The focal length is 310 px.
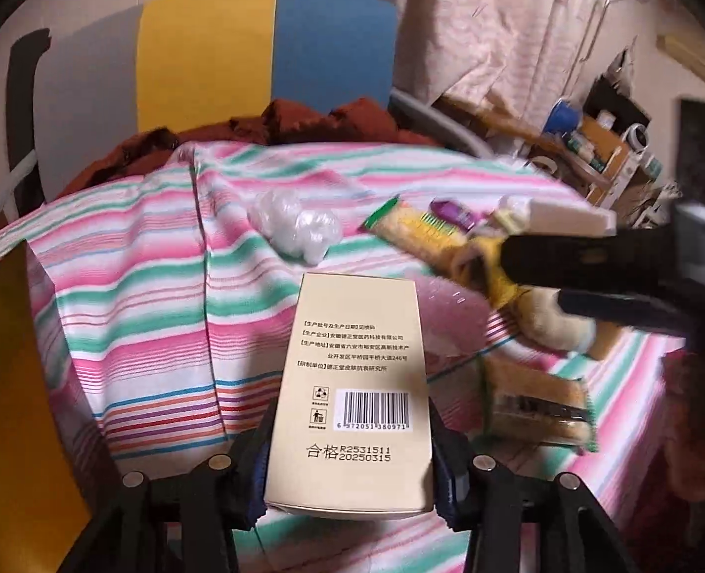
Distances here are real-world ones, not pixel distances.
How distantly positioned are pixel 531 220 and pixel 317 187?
0.751 feet

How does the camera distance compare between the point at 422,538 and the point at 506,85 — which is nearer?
the point at 422,538

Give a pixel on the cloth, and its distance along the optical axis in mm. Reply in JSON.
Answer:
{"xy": [150, 323], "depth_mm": 164}

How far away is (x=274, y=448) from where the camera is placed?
0.080 metres

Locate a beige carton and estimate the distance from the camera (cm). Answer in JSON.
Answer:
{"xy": [357, 392], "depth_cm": 9.5}

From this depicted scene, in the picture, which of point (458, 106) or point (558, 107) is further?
point (558, 107)

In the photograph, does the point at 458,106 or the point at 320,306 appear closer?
the point at 320,306

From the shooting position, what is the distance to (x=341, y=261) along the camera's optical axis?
0.236 meters

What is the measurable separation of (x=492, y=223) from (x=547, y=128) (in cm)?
168.5

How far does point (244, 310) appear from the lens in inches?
7.23

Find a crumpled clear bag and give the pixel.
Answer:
(298,220)

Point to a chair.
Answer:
(219, 61)

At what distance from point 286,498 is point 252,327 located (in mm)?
120

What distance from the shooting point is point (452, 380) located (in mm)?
179

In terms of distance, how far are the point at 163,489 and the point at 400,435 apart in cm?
7.3

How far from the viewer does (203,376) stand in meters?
0.149

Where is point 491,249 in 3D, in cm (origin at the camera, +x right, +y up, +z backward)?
(9.8, 2.8, -20.0)

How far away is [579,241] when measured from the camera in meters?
0.074

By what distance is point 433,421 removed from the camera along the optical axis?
9.1cm

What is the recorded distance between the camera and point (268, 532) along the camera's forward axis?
0.330 feet

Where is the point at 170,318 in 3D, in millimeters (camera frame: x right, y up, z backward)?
(-116, -18, -169)
